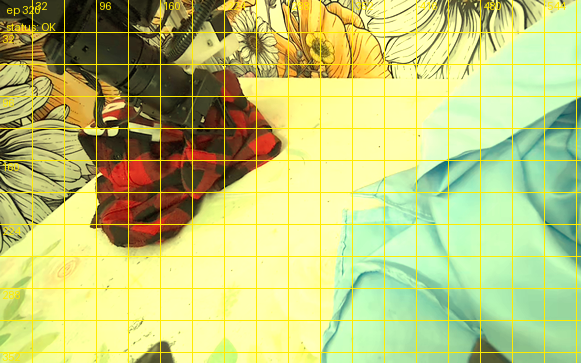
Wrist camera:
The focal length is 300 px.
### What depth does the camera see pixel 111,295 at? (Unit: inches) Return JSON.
{"result_in": 14.9}

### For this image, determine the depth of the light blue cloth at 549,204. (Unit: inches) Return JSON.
{"result_in": 6.9}

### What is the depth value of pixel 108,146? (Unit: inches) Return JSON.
{"result_in": 14.9}

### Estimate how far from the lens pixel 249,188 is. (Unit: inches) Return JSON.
{"result_in": 16.5}

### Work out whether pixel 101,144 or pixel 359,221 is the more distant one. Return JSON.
{"result": "pixel 101,144"}

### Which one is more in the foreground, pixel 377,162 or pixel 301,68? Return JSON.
{"result": "pixel 377,162"}

